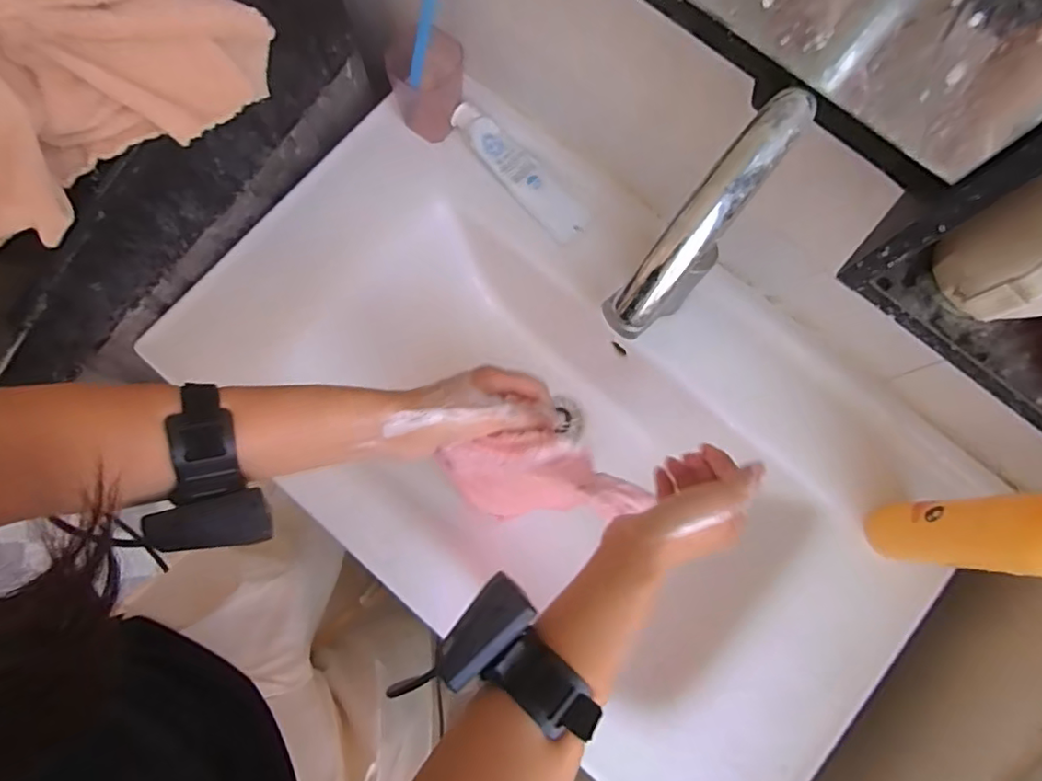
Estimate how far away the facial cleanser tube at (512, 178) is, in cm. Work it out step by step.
Opposite edges: (457, 106), (576, 235)
True size ≈ 19.8 cm
Size in pixels = √((576 - 457)² + (235 - 106)²) = 176 px
Focal length ≈ 560 px
Distance = focal length · true size / size in pixels = 560 · 19.8 / 176 = 63.0 cm
